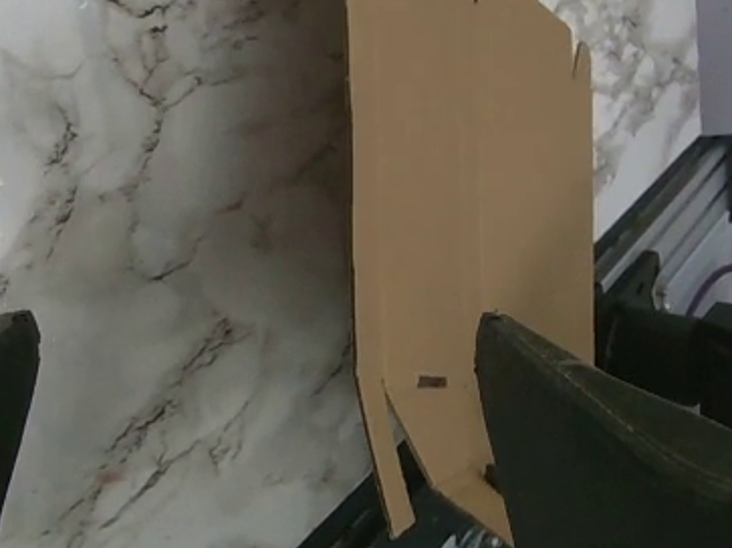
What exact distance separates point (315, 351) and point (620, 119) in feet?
1.133

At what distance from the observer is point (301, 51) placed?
316 millimetres

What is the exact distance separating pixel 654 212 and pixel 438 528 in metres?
0.340

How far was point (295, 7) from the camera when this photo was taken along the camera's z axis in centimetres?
31.0

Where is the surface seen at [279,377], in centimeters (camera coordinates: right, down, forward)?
(-3.7, 4.3, 33.1)

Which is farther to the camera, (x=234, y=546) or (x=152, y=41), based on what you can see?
(x=234, y=546)

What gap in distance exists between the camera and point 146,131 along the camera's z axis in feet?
0.856

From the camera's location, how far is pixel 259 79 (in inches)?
11.78

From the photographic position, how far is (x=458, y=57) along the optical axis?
377 mm

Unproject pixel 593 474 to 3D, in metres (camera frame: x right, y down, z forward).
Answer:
(0.027, 0.024, 0.099)

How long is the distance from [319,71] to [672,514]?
274 millimetres

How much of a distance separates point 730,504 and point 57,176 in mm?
215

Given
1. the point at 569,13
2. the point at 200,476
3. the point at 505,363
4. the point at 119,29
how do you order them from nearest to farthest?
the point at 505,363, the point at 119,29, the point at 200,476, the point at 569,13

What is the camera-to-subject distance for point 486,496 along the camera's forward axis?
276 millimetres

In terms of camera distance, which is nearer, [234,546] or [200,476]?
[200,476]

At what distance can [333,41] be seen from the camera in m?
0.331

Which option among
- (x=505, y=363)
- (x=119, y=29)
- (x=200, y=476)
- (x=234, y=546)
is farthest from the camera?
(x=234, y=546)

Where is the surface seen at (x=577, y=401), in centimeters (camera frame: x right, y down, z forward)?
(2.6, 1.6, 10.3)

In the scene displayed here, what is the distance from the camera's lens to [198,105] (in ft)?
0.910

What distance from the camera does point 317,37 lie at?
323 mm

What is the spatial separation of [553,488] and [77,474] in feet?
0.633

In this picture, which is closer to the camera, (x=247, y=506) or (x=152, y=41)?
(x=152, y=41)
